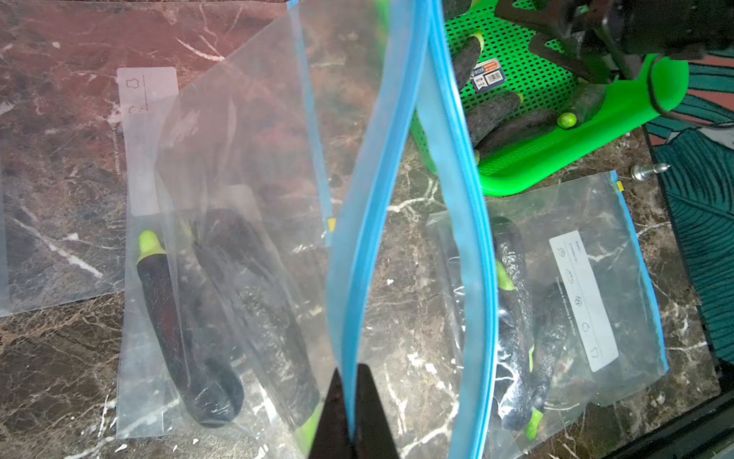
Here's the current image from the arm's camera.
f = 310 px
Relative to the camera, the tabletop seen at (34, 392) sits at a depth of 25 cm.
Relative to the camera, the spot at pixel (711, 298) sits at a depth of 54 cm.
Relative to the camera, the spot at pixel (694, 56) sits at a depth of 21 cm.
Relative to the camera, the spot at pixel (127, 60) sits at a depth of 29 cm.
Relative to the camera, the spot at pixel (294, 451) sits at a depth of 31 cm.
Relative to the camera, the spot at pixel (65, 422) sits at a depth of 26 cm.
